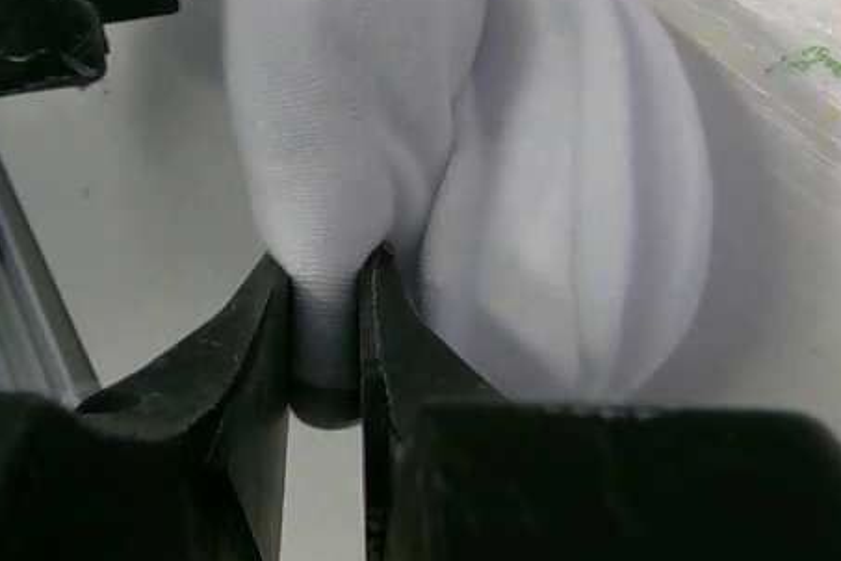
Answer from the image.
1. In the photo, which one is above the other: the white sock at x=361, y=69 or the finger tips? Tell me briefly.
The white sock at x=361, y=69 appears above the finger tips in the photo.
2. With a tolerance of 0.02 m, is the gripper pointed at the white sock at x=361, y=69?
nope
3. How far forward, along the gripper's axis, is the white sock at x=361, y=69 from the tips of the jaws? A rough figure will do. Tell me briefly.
Roughly 0.01 m.
